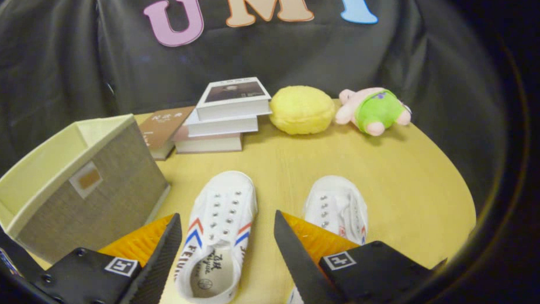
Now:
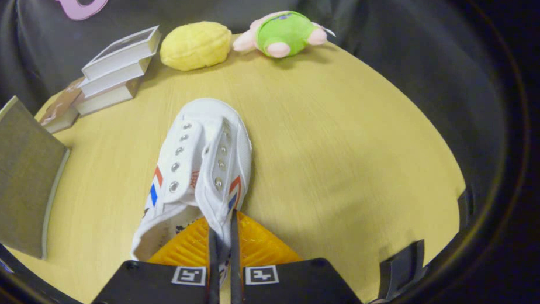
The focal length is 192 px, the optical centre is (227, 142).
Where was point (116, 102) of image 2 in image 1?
[224, 149]
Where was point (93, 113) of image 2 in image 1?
[195, 153]
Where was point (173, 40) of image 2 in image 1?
[290, 104]
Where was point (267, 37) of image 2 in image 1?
[367, 115]
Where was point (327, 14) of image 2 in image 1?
[399, 83]
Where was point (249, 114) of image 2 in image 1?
[357, 186]
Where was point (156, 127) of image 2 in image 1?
[277, 186]
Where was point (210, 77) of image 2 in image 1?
[316, 145]
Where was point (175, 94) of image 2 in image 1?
[288, 156]
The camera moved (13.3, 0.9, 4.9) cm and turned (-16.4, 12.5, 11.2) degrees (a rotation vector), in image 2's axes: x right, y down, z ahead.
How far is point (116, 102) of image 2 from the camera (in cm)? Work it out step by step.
Match in image 1: (224, 149)
Lens distortion: too large to triangulate
Depth ≈ 36.8 cm
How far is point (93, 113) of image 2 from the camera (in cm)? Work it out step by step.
Match in image 1: (195, 153)
Lens distortion: too large to triangulate
Depth ≈ 37.2 cm
